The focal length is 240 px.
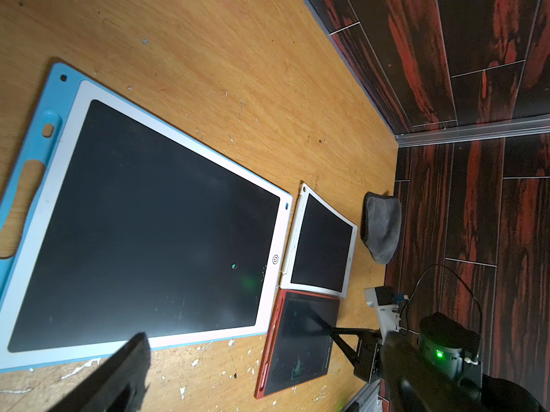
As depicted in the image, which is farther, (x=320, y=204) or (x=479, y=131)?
(x=479, y=131)

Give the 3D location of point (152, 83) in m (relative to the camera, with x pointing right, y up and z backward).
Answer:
(-0.110, 0.103, -0.206)

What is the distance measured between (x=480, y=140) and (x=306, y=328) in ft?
2.466

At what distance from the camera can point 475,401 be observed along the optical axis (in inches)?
2.54

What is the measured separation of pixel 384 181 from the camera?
755 mm

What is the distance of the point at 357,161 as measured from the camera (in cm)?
58.3

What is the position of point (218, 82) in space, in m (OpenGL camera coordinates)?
(-0.063, 0.130, -0.263)

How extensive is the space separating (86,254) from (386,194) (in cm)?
78.6

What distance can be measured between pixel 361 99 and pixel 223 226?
1.614 feet

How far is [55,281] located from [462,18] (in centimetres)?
62.6

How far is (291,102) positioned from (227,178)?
173mm

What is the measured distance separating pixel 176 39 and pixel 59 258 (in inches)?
8.05

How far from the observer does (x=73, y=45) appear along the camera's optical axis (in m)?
0.163

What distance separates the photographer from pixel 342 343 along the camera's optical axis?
0.461m

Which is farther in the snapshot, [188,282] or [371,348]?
[371,348]

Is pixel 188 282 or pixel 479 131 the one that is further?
pixel 479 131

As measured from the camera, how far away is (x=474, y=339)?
32.7cm

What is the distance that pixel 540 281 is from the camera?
2.044 feet

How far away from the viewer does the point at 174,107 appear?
0.224 m

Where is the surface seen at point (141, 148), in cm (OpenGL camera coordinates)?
(-11.6, 4.6, -19.9)

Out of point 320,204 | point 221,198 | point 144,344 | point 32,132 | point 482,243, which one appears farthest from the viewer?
point 482,243

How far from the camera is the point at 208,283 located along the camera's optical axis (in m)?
0.258

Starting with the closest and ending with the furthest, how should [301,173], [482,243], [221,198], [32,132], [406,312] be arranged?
[32,132]
[221,198]
[301,173]
[482,243]
[406,312]
